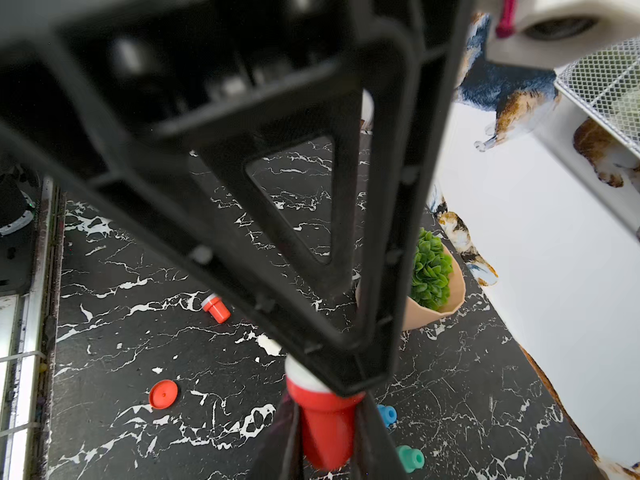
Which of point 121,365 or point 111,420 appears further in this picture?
point 121,365

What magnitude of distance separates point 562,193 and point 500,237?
13.1 cm

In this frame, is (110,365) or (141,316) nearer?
(110,365)

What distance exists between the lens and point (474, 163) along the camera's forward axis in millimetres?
595

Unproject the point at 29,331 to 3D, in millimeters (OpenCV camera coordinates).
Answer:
(-300, 88, 289)

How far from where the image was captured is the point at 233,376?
327 mm

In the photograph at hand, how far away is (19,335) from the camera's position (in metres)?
0.286

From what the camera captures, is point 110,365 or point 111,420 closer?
point 111,420

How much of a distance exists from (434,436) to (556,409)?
11.56 inches

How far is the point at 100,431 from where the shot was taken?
0.873 ft

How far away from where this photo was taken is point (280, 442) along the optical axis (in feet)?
0.216

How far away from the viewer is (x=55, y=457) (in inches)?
9.74

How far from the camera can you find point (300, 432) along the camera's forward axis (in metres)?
0.072

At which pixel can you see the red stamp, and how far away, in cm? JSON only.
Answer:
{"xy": [323, 415], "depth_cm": 7.6}

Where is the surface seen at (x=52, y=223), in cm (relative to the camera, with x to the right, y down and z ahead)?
(-33.8, -1.9, 35.4)

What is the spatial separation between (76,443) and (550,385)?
73.0cm

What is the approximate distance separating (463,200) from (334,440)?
66.3cm

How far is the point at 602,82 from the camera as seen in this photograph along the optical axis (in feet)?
1.059
